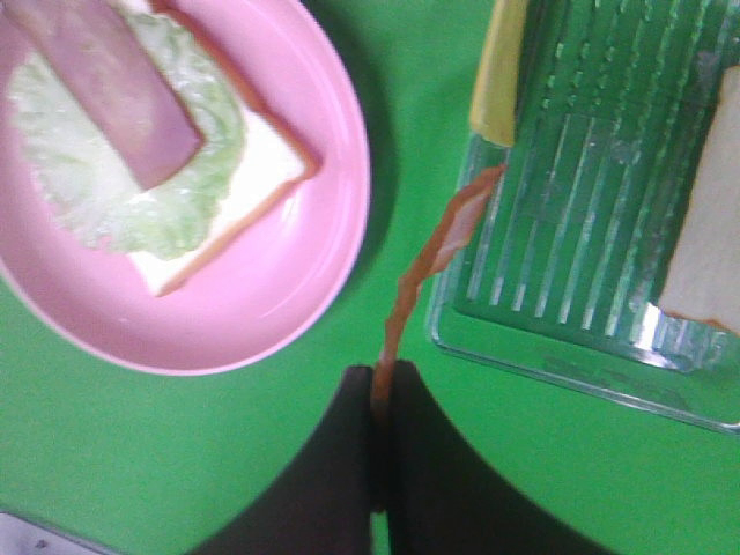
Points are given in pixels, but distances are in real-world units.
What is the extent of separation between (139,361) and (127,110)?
0.402 feet

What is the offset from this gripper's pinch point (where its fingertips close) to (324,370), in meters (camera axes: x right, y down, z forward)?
(-0.025, 0.030, 0.188)

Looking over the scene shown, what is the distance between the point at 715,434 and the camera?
278mm

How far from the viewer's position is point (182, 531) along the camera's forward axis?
344mm

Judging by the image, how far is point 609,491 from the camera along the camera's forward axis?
0.292 m

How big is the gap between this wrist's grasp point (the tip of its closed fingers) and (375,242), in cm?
17.5

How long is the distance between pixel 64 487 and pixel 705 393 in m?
0.361

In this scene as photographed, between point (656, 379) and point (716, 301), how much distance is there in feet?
0.207

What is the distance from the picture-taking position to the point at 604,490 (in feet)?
0.960

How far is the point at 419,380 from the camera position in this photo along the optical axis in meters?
0.108

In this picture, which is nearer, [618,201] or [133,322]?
[618,201]

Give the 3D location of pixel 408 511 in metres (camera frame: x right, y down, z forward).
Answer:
(0.005, 0.032, 0.073)

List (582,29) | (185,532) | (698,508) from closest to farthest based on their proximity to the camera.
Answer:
(582,29) < (698,508) < (185,532)

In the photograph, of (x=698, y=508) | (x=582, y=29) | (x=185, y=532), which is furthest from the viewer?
(x=185, y=532)

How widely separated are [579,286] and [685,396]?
7.2 cm

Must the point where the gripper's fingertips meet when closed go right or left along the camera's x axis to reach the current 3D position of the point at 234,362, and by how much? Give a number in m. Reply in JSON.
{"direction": "left", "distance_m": 0.067}

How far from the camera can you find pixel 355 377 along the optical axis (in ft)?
0.356

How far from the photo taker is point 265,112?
27.3 centimetres

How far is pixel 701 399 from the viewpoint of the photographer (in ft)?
0.907

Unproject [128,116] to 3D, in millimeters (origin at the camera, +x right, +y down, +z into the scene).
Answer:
(-110, -64, 265)

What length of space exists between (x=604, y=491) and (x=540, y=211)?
14.6 cm

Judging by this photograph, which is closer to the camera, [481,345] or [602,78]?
[602,78]

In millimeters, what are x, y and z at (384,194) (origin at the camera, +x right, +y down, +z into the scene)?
(7, -31, 285)

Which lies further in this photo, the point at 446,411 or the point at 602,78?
the point at 446,411

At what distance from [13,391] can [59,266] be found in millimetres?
100

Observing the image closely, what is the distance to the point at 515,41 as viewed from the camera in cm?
22.6

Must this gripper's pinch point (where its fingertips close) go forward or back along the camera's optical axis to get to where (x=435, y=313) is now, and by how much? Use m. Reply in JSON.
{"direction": "forward", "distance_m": 0.171}
